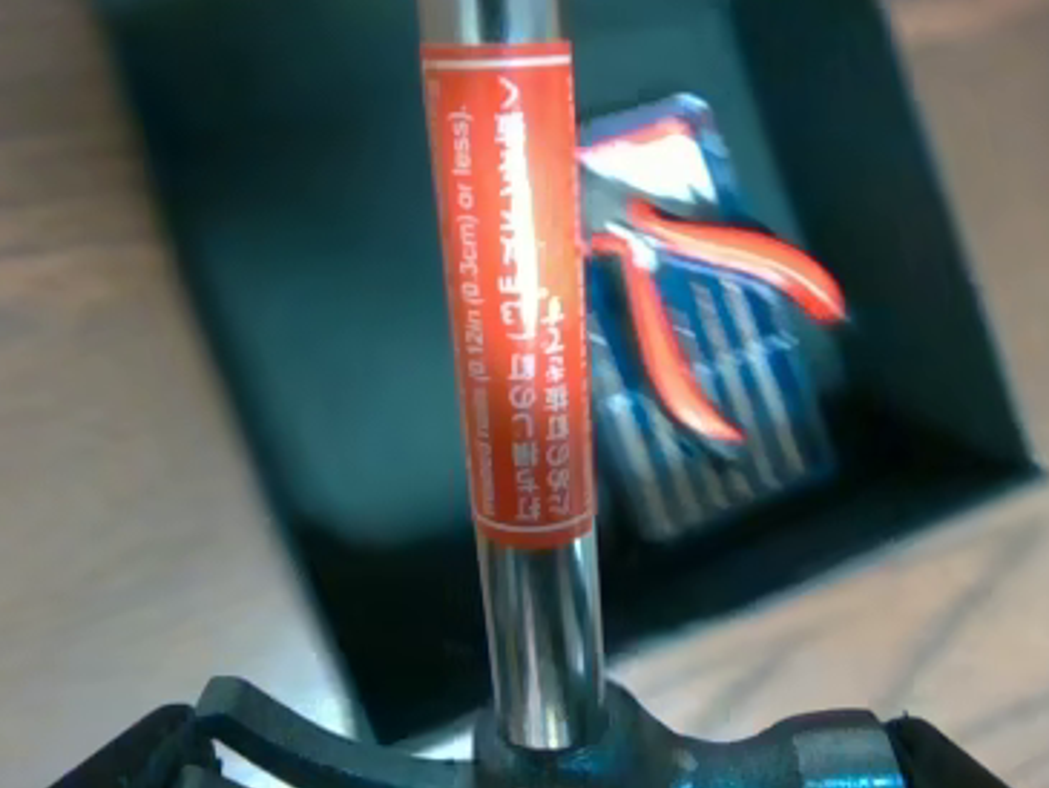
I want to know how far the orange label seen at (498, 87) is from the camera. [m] It's about 0.058 metres away.
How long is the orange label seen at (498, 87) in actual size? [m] 0.035 metres, roughly.
